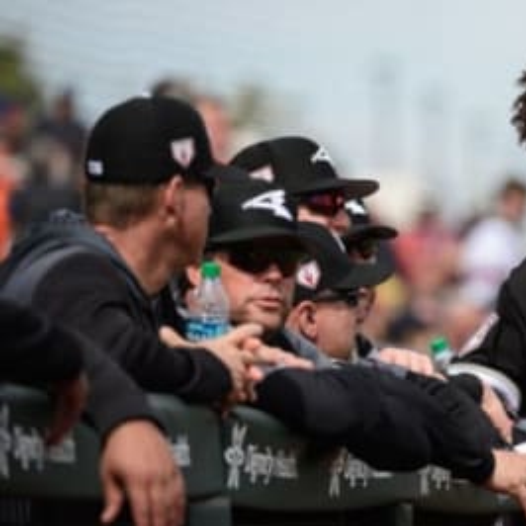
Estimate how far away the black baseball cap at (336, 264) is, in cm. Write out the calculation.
Opposite edges: (297, 271), (391, 271)
Real size ≈ 24.8 cm
Size in the image = 391 − 297 = 94 px
Focal length ≈ 5030 px
Distance = focal length × real size / size in the image = 5030 × 24.8 / 94 = 1327.1 cm
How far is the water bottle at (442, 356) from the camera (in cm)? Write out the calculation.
Opposite edges: (433, 337), (446, 369)
Real size ≈ 11.4 cm
Size in the image = √((446 − 433)² + (369 − 337)²) = 35 px
Distance = focal length × real size / size in the image = 5030 × 11.4 / 35 = 1638.3 cm
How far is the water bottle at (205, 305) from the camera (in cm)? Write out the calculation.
Opposite edges: (208, 259), (208, 340)
Real size ≈ 18.7 cm
Size in the image = 340 − 259 = 81 px
Distance = focal length × real size / size in the image = 5030 × 18.7 / 81 = 1161.2 cm
